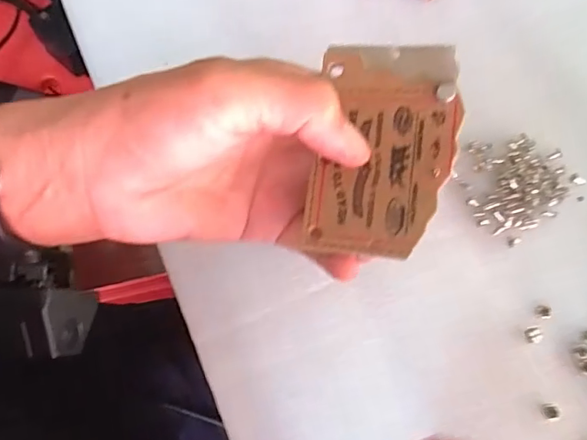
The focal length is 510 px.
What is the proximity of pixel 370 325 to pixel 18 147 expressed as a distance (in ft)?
0.548

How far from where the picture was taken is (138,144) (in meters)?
0.172

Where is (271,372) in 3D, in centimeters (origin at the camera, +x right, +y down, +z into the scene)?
(-1.0, 7.1, 23.8)

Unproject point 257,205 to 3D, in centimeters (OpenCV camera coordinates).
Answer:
(-1.6, -0.6, 22.3)

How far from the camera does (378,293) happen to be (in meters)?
0.248

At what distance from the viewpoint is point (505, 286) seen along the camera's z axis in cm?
25.0

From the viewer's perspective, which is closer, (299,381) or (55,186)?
(55,186)

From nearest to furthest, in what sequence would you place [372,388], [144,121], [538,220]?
[144,121] < [372,388] < [538,220]

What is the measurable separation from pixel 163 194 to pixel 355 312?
108 millimetres

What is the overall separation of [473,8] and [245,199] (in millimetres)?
198

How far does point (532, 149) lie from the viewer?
27.2 centimetres

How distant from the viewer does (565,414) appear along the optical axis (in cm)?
22.7

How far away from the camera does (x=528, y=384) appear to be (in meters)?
0.232

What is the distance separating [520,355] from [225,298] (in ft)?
0.461

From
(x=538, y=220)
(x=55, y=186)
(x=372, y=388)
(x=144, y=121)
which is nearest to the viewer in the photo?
(x=144, y=121)

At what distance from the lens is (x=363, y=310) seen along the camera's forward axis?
0.805ft

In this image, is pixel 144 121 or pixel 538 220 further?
pixel 538 220

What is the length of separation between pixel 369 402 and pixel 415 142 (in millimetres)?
119

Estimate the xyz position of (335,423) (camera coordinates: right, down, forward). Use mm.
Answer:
(19, 91, 229)

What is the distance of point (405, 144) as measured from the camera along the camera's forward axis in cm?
19.4

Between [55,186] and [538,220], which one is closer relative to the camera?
[55,186]

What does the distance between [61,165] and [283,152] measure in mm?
86

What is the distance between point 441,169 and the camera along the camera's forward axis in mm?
189
